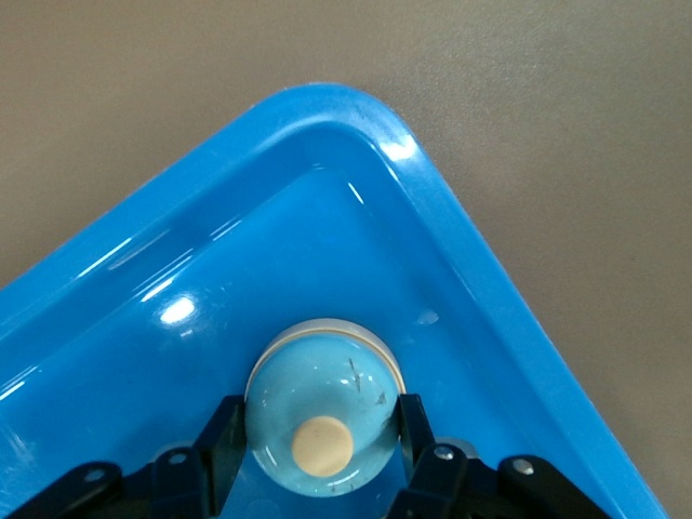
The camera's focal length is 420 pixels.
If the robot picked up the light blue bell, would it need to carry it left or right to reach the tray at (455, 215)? right
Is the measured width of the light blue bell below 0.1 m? yes
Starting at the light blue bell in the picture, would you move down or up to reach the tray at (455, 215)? up
